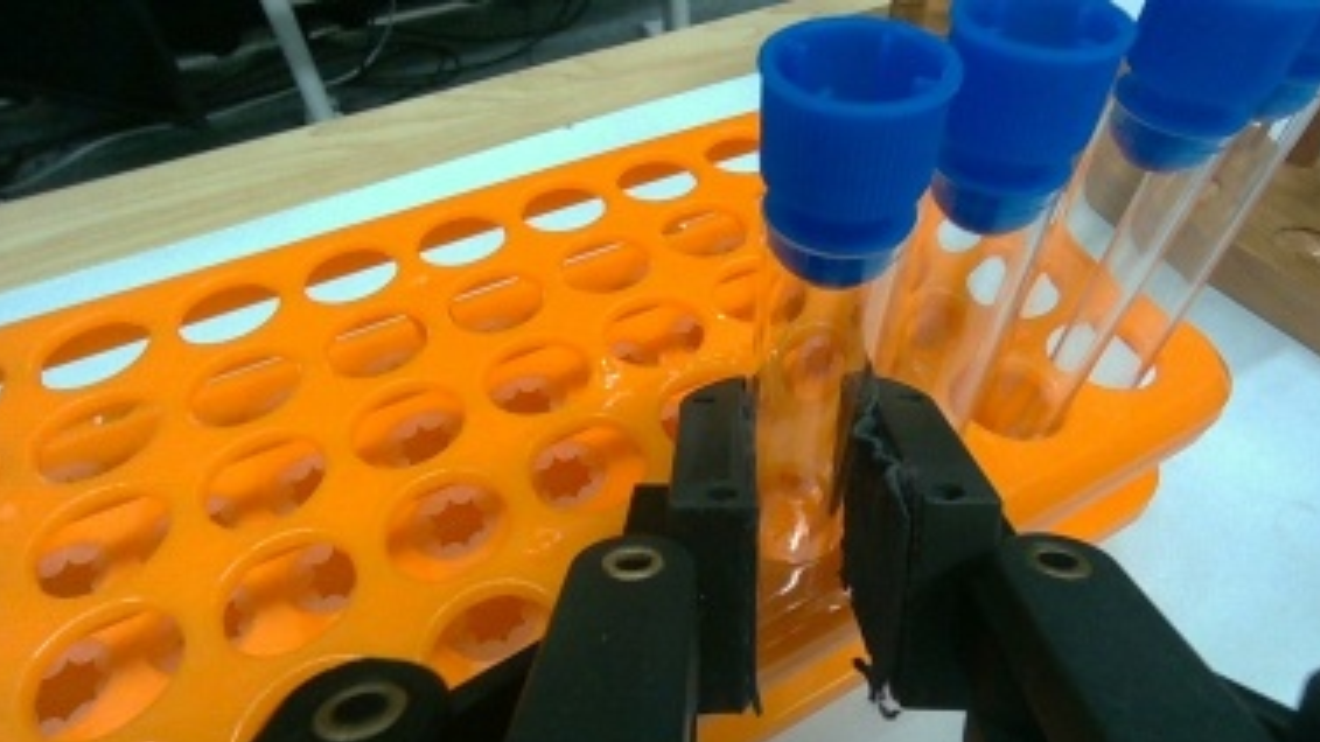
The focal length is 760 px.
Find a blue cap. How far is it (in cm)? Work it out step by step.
Location: (859, 75)
Opposite edges: (761, 152), (936, 152)
Apparent span = 936 - 761 = 175 px
Physical span ≈ 1.3 cm
Depth = focal length × physical span / apparent span = 760 × 1.3 / 175 = 5.6 cm
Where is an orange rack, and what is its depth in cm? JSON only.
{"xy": [323, 439], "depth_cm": 12.2}
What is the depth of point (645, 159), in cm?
17.6
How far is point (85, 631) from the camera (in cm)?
10.2
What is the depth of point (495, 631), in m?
0.105
